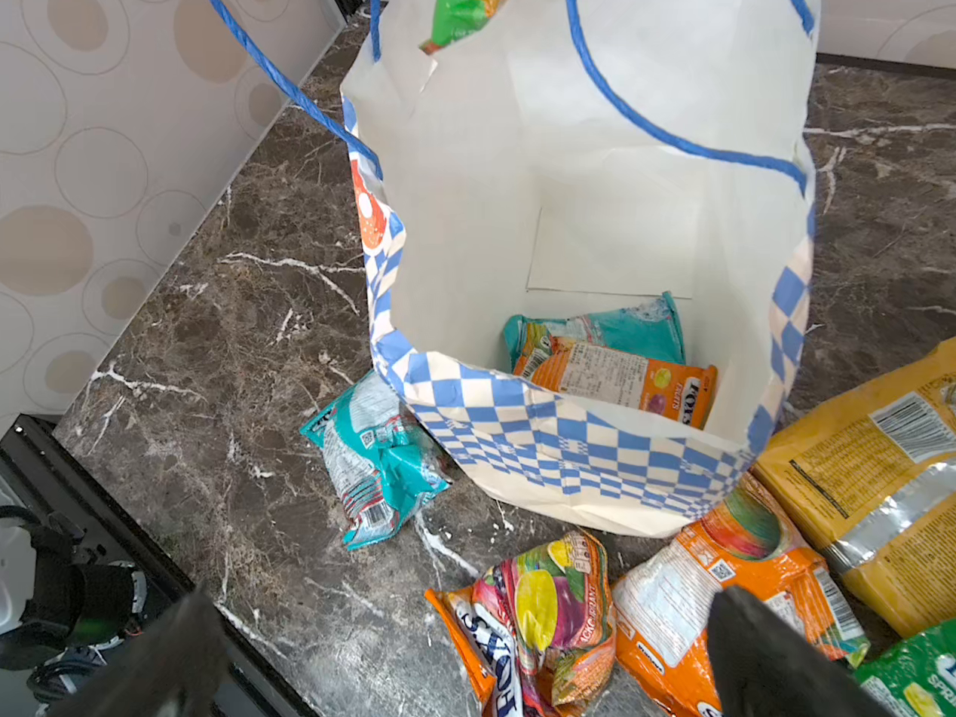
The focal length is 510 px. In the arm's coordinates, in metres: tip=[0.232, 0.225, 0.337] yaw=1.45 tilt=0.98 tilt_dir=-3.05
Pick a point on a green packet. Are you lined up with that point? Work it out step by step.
Green packet: pixel (947, 681)
Going straight down, the gripper lands at: (594, 619)
Error right in the picture ≈ 0.181 m
Error up in the picture ≈ -0.026 m
Picture right, in the arm's axes = (cos(yaw), sin(yaw)) = (cos(1.45), sin(1.45)) = (0.121, 0.993)
Picture up, in the arm's axes = (-sin(yaw), cos(yaw)) = (-0.993, 0.121)
Move = error right × picture right + error up × picture up = 0.181 × (0.121, 0.993) + (-0.026) × (-0.993, 0.121) = (0.048, 0.177) m
New position = tip + move = (0.232, 0.225) + (0.048, 0.177) = (0.280, 0.402) m
Distance to move = √(0.048² + 0.177²) = 0.183 m
Lined up (within 0.02 m)? 0.183 ≥ 0.02, so no
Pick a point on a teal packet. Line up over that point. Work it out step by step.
Teal packet: pixel (384, 461)
Going straight down, the gripper lands at: (594, 619)
Error right in the picture ≈ -0.159 m
Error up in the picture ≈ 0.109 m
Picture right, in the arm's axes = (cos(yaw), sin(yaw)) = (cos(1.45), sin(1.45)) = (0.121, 0.993)
Picture up, in the arm's axes = (-sin(yaw), cos(yaw)) = (-0.993, 0.121)
Move = error right × picture right + error up × picture up = -0.159 × (0.121, 0.993) + 0.109 × (-0.993, 0.121) = (-0.127, -0.145) m
New position = tip + move = (0.232, 0.225) + (-0.127, -0.145) = (0.105, 0.080) m
Distance to move = √((-0.127)² + (-0.145)²) = 0.193 m
Already lined up (within 0.02 m)? 0.193 ≥ 0.02, so no
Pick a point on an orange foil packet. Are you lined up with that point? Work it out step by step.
Orange foil packet: pixel (585, 369)
Going straight down, the gripper lands at: (594, 619)
Error right in the picture ≈ 0.012 m
Error up in the picture ≈ 0.161 m
Picture right, in the arm's axes = (cos(yaw), sin(yaw)) = (cos(1.45), sin(1.45)) = (0.121, 0.993)
Picture up, in the arm's axes = (-sin(yaw), cos(yaw)) = (-0.993, 0.121)
Move = error right × picture right + error up × picture up = 0.012 × (0.121, 0.993) + 0.161 × (-0.993, 0.121) = (-0.158, 0.031) m
New position = tip + move = (0.232, 0.225) + (-0.158, 0.031) = (0.074, 0.256) m
Distance to move = √((-0.158)² + 0.031²) = 0.161 m
Lined up (within 0.02 m)? 0.161 ≥ 0.02, so no
